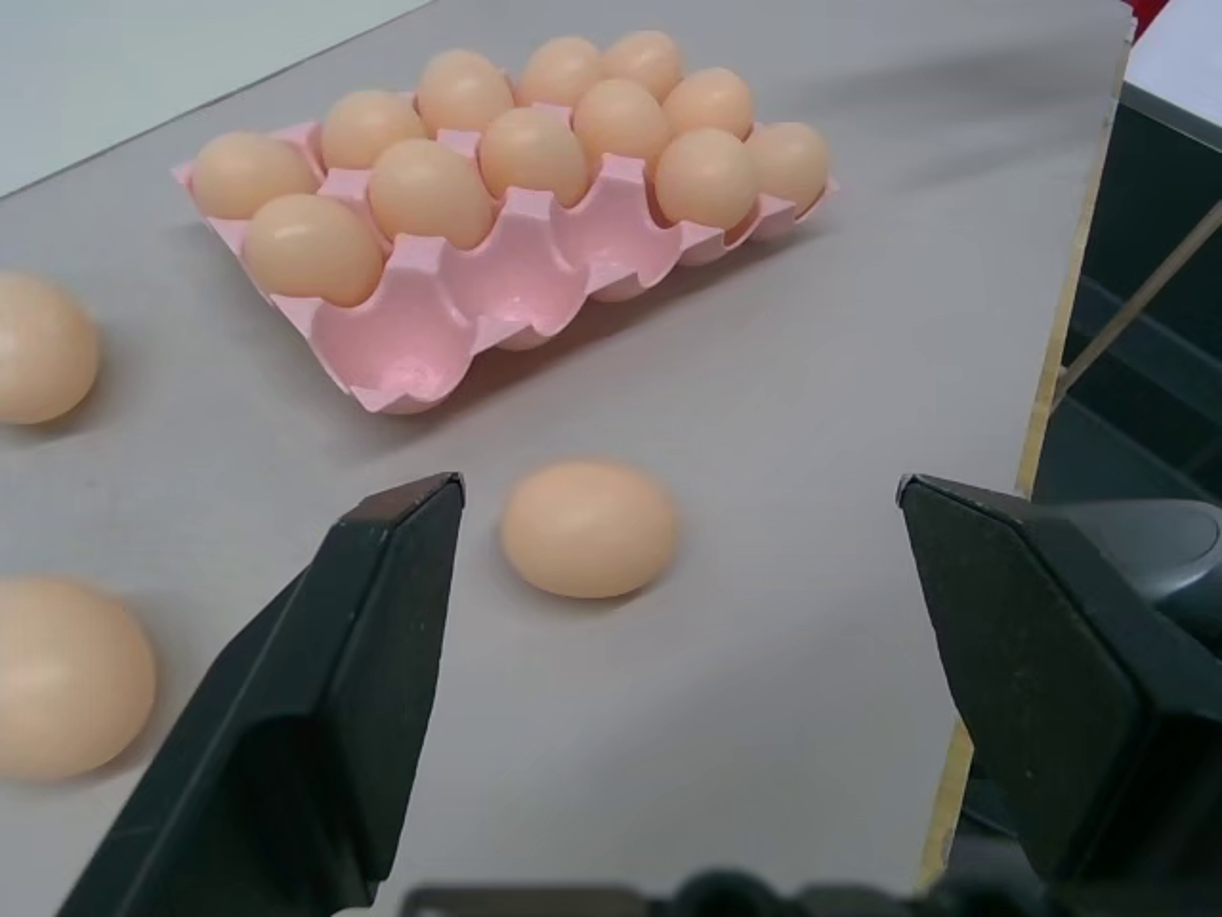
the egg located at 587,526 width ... 1.9 in
